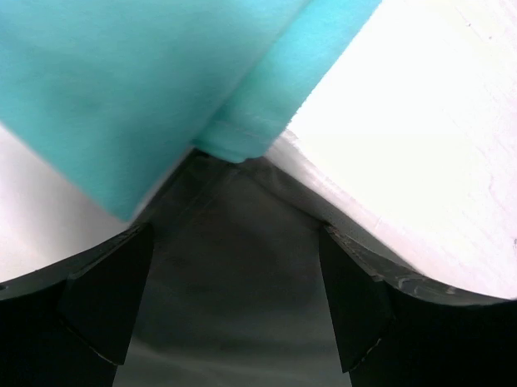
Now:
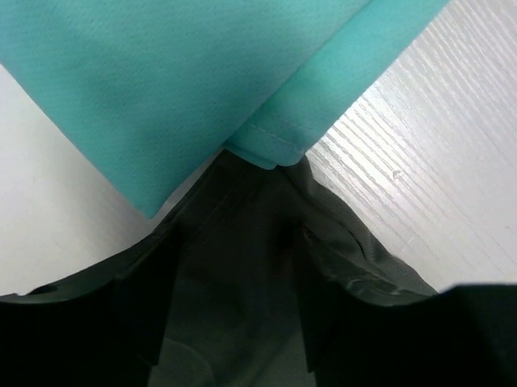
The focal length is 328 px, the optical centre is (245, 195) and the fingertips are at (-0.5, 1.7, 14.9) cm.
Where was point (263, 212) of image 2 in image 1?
[241, 206]
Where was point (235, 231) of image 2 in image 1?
[216, 227]
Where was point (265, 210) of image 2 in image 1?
[243, 203]
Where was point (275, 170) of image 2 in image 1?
[245, 162]
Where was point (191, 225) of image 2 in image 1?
[165, 224]
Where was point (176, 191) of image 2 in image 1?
[148, 192]
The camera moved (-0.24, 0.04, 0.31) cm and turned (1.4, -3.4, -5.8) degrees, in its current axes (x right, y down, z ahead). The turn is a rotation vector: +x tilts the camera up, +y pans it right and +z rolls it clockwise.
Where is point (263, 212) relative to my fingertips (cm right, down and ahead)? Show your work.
In image 1: (241, 206)
Lens distortion: small
With the camera's turn undone = (241, 206) rotated by (-1.4, 3.4, 5.8) degrees = (259, 215)
Parallax in x = 259 − 263 = -4 px, too small to triangulate
Depth ≈ 14.4 cm
Right of the camera = (x − centre x) × depth ÷ focal length = (263 − 245) × 14.4 ÷ 328 = 0.8 cm
Down from the camera = (y − centre y) × depth ÷ focal length = (212 − 195) × 14.4 ÷ 328 = 0.7 cm
Offset = (right, down, depth) − fingertips = (0.8, 0.7, 14.4) − (-0.5, 1.7, 14.9) = (1.3, -1.0, -0.5) cm
Would closing now pinch that exact spot? yes
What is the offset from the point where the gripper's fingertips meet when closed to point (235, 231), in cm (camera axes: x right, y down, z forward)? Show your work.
In image 1: (216, 227)
Lens distortion: small
With the camera's turn undone = (216, 227) rotated by (-1.4, 3.4, 5.8) degrees = (232, 233)
Parallax in x = 232 − 235 = -3 px, too small to triangulate
Depth ≈ 14.8 cm
Right of the camera = (x − centre x) × depth ÷ focal length = (235 − 245) × 14.8 ÷ 328 = -0.5 cm
Down from the camera = (y − centre y) × depth ÷ focal length = (231 − 195) × 14.8 ÷ 328 = 1.6 cm
Offset = (right, down, depth) − fingertips = (-0.5, 1.6, 14.8) − (-0.5, 1.7, 14.9) = (0.0, -0.1, -0.1) cm
Would closing now pinch that exact spot? yes
